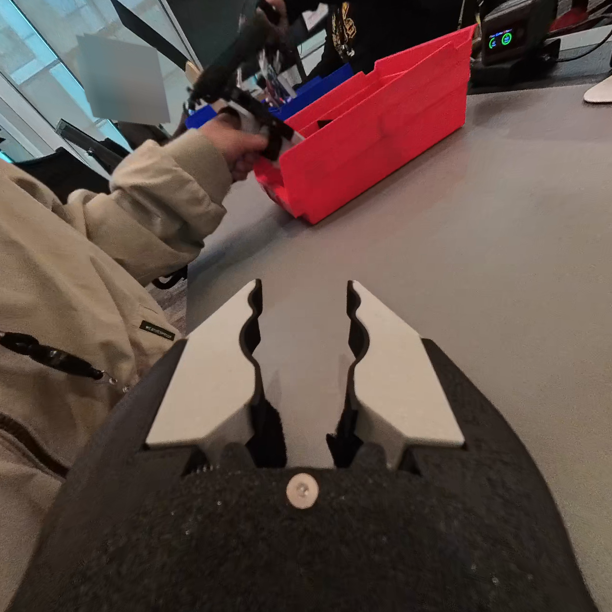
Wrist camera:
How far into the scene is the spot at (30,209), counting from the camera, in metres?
0.257m
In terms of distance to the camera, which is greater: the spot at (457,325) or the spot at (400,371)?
The spot at (457,325)
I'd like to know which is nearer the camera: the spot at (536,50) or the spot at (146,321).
The spot at (146,321)
